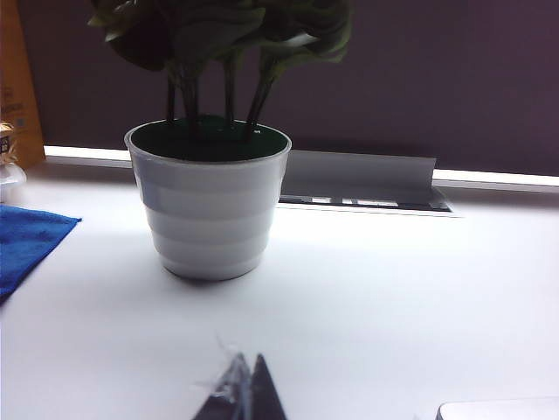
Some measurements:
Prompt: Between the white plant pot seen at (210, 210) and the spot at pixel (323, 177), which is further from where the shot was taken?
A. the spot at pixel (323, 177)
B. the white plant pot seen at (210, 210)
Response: A

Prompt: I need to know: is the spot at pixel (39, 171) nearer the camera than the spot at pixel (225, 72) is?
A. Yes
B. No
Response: B

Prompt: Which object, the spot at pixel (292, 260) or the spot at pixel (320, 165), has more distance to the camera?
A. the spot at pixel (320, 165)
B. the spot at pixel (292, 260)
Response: A

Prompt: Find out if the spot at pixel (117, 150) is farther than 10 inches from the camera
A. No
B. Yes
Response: B

